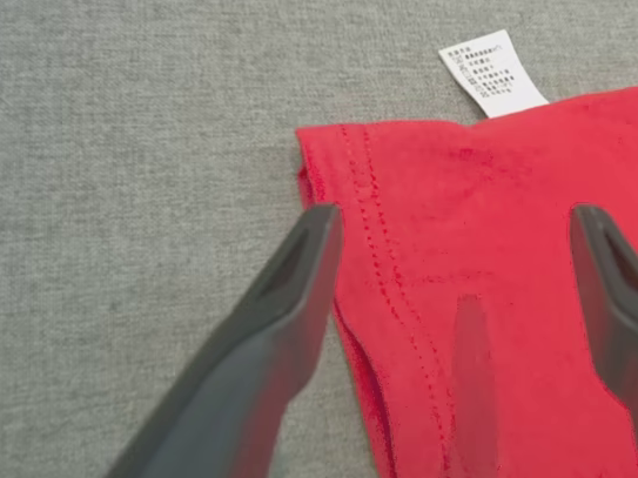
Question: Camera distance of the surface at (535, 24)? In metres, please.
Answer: around 0.178 metres

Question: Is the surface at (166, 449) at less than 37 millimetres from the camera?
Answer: no

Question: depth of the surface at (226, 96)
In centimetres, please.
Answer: around 15.7 centimetres

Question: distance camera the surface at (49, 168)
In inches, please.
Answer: around 5.8 inches

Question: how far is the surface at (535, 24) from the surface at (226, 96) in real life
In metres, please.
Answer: around 0.104 metres

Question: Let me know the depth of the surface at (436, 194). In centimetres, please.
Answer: around 15.4 centimetres

